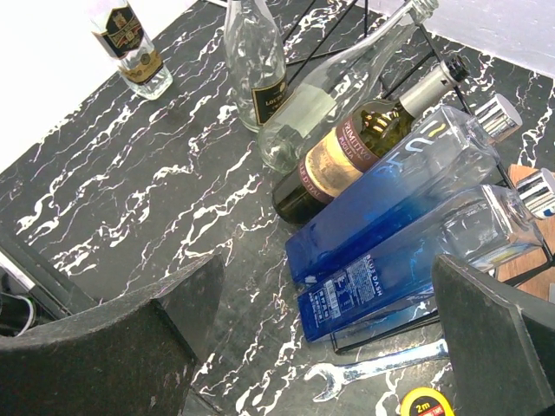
fingers to the dark wine bottle at (368, 133) how far
Say it as you would aloud.
twenty-nine centimetres

fingers to the wrench at (340, 374) how far
Say it as you would aloud.
thirty-six centimetres

